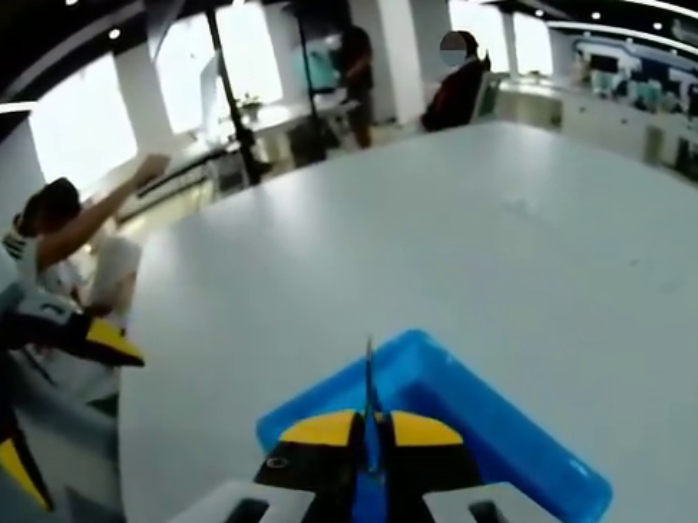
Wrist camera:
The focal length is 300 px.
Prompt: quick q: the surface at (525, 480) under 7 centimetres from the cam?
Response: No

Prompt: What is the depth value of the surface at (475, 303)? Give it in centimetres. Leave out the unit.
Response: 27.3

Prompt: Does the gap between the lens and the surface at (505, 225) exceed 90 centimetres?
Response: No

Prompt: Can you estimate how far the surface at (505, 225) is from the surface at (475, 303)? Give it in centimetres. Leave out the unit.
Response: 16.0

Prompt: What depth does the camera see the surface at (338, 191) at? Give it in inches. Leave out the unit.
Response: 22.2

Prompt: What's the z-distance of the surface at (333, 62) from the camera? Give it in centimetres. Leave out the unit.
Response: 150.0

